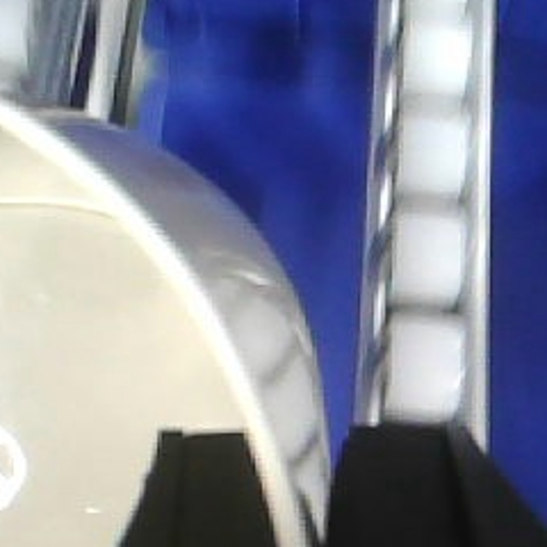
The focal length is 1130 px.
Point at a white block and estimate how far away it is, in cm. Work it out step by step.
Position in the image: (427, 343)
Edges: (388, 366), (463, 370)
Span in pixels = √((463 - 388)² + (370 - 366)²) = 75 px
True span ≈ 2.2 cm
Distance = focal length · true span / span in pixels = 1130 · 2.2 / 75 = 33.1 cm
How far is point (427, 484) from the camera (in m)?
0.103
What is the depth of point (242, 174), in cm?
85.8
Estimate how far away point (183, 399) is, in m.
0.167
